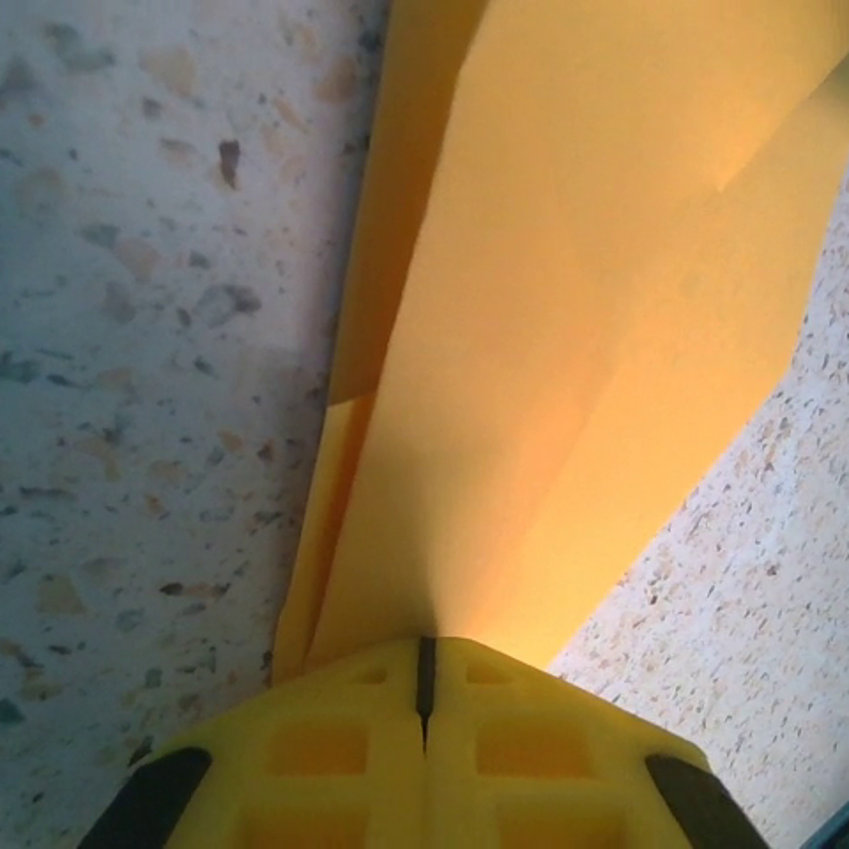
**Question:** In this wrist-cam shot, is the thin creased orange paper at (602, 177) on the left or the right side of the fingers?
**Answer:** right

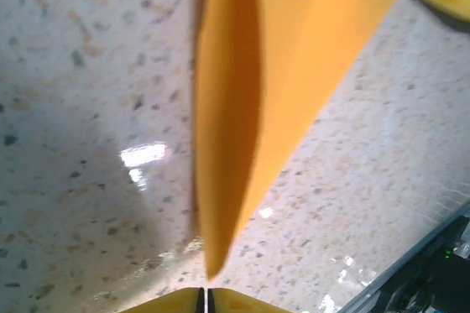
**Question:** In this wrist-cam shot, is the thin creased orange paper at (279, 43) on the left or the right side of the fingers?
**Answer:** right

